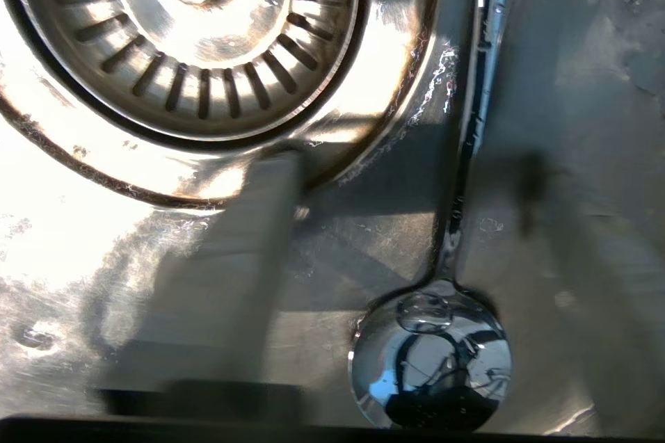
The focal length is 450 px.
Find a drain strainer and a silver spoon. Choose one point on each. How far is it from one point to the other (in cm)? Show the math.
Drain strainer: pixel (199, 36), depth ≈ 12.0 cm
Silver spoon: pixel (430, 363), depth ≈ 14.1 cm
Difference across the image ≈ 11.5 cm
Depth difference = 14.1 - 12.0 = 2.1 cm
Distance = √(difference across the image² + depth difference²) = √(11.5² + 2.1²) = 11.7 cm
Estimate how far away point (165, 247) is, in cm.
13.6
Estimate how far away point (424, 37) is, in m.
0.118
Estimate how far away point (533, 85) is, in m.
0.123
